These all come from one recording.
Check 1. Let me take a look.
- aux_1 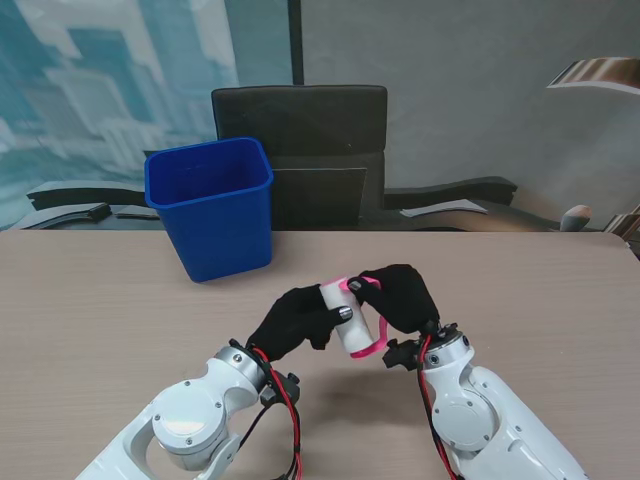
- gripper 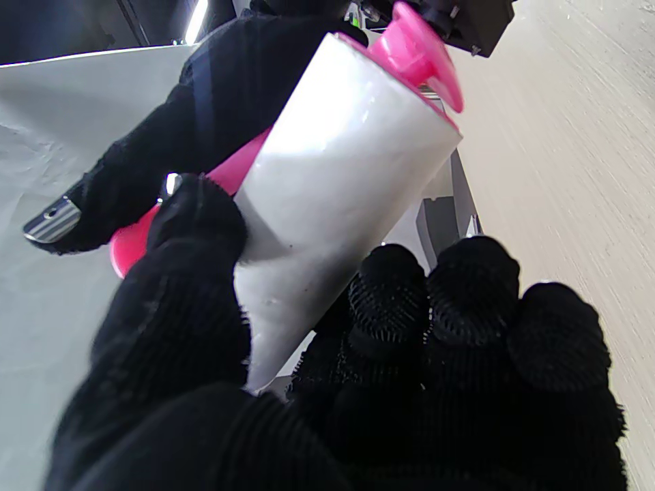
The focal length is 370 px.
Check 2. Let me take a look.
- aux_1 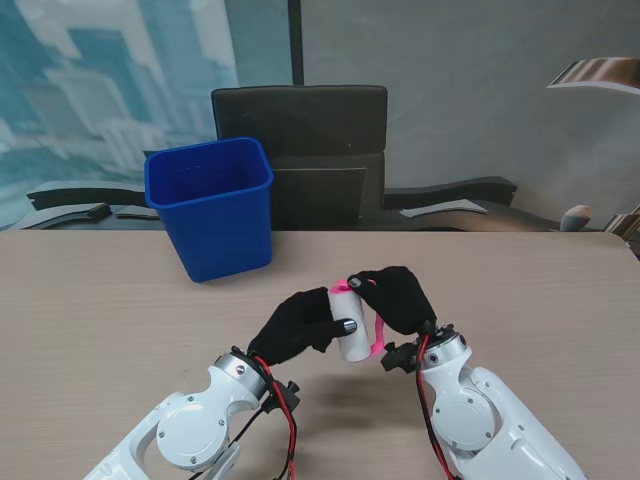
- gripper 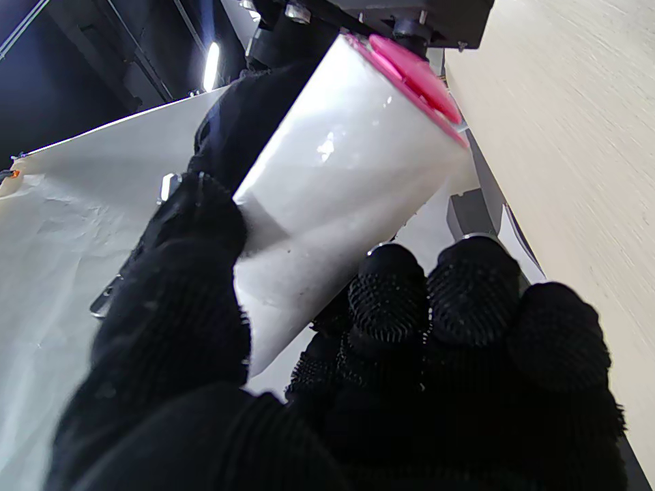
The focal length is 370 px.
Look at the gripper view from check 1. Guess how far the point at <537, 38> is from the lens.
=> 390 millimeters
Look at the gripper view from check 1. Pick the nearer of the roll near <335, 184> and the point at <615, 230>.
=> the roll near <335, 184>
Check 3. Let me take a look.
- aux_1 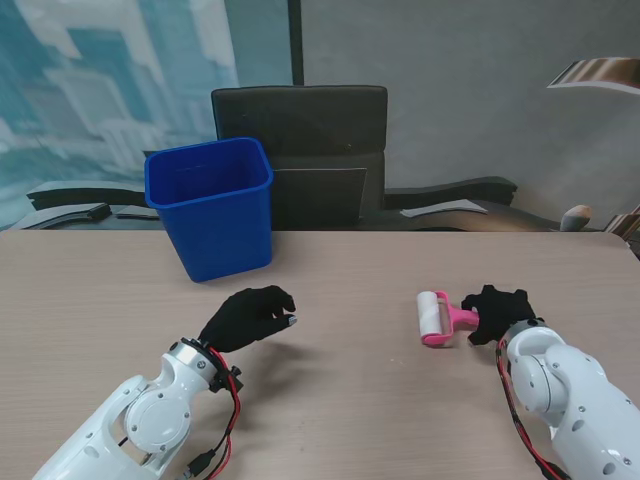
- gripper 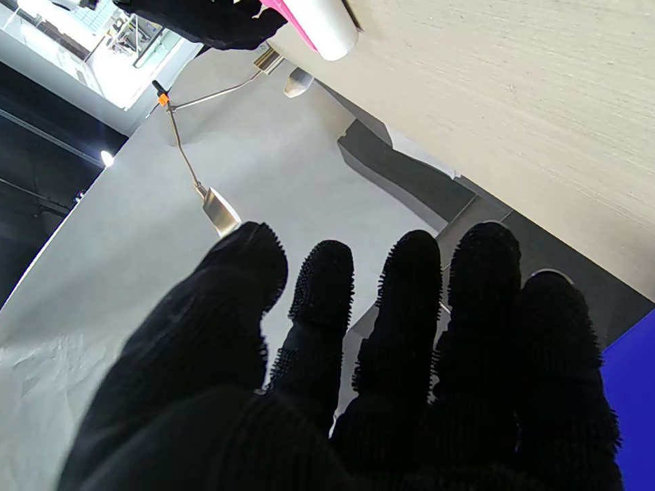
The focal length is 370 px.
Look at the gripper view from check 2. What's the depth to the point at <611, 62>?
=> 275 millimeters
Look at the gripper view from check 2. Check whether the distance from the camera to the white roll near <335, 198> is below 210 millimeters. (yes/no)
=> yes
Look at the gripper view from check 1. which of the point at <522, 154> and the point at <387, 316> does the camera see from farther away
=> the point at <522, 154>
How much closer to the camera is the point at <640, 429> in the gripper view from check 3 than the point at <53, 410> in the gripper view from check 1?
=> 298 millimeters
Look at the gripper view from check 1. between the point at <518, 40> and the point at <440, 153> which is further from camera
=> the point at <518, 40>
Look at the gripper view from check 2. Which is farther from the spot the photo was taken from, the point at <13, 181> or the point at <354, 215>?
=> the point at <13, 181>
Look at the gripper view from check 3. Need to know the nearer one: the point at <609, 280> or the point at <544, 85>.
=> the point at <544, 85>
